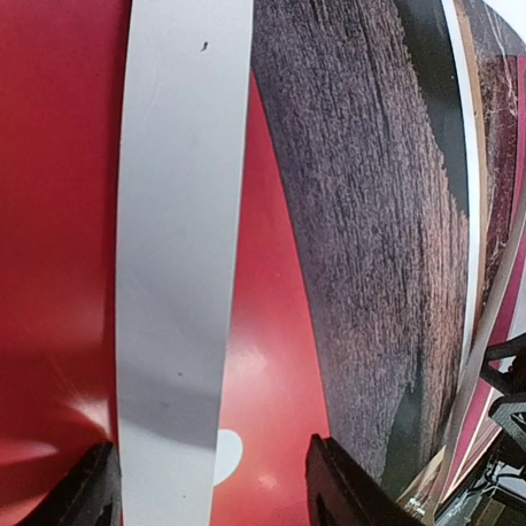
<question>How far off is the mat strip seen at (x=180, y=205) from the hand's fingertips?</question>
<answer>roughly 6.5 centimetres</answer>
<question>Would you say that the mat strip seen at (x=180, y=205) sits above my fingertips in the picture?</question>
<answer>yes</answer>
